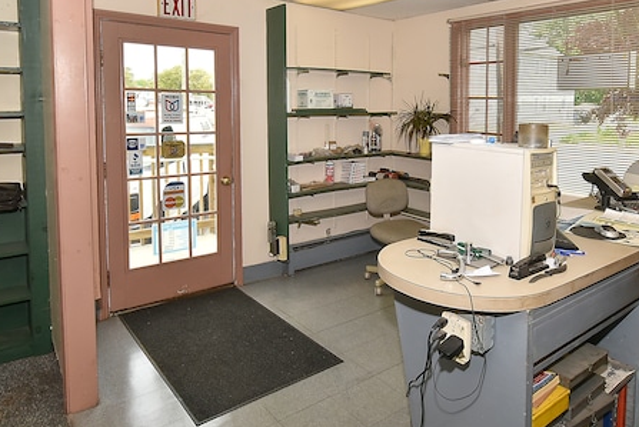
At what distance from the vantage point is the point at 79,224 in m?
2.67

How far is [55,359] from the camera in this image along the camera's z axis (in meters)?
3.47

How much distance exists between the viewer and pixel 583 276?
1.64m

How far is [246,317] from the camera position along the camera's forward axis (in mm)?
3952

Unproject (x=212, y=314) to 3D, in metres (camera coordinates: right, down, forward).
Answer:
(-0.81, 0.78, 4.02)

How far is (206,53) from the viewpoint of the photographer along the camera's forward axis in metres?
4.19

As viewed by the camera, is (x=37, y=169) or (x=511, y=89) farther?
(x=511, y=89)

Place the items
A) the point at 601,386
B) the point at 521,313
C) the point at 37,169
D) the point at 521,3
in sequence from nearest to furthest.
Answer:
the point at 521,313 → the point at 601,386 → the point at 37,169 → the point at 521,3

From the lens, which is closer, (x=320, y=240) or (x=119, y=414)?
(x=119, y=414)

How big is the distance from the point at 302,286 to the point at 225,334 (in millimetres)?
1076

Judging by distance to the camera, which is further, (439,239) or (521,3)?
(521,3)

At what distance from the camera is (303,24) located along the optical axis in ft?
15.5

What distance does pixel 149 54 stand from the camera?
396 cm

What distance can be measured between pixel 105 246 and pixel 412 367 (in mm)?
2850

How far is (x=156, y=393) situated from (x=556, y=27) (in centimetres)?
386

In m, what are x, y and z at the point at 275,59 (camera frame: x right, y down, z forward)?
(-0.39, -1.38, 4.43)

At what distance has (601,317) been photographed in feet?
6.00

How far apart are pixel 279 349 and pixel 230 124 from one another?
6.55ft

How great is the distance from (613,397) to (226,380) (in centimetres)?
206

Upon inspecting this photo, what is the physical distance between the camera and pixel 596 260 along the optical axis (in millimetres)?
1813

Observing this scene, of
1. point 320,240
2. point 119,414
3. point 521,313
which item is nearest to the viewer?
point 521,313

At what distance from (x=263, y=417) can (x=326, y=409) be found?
1.09ft

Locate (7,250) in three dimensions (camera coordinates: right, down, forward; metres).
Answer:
(-1.94, 0.22, 3.36)
